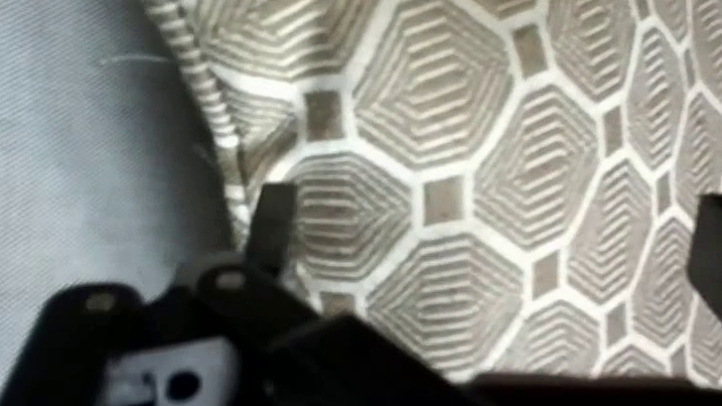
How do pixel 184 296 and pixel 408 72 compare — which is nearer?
pixel 184 296

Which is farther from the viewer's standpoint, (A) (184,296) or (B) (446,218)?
(B) (446,218)

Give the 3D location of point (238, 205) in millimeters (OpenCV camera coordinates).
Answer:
(-33, 0, 198)

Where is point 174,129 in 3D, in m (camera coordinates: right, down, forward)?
(-0.065, -0.026, 0.257)

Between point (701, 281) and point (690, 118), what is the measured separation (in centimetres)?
12.1

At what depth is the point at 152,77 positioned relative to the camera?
0.247 metres

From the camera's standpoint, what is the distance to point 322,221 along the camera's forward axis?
201mm

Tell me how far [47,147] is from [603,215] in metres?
0.172

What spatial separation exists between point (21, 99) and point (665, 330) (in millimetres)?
224

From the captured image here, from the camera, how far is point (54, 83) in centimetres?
21.8

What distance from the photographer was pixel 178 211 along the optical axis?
0.262 meters

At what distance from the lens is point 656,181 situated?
250mm

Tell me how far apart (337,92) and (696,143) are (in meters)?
0.151

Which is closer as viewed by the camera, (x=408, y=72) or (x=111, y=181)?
(x=408, y=72)

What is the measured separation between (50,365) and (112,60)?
157 mm

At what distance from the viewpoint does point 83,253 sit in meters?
0.233

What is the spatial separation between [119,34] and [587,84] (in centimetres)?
14.7

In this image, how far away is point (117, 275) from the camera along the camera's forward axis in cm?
24.5

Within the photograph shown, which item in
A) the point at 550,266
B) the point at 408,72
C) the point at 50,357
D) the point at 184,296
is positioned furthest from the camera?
the point at 550,266

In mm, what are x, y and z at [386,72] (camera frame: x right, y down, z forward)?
(6, -33, 183)

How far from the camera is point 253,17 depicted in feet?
0.556

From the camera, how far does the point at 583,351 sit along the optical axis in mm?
242

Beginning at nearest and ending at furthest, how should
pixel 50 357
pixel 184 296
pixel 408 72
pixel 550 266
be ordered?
1. pixel 50 357
2. pixel 184 296
3. pixel 408 72
4. pixel 550 266
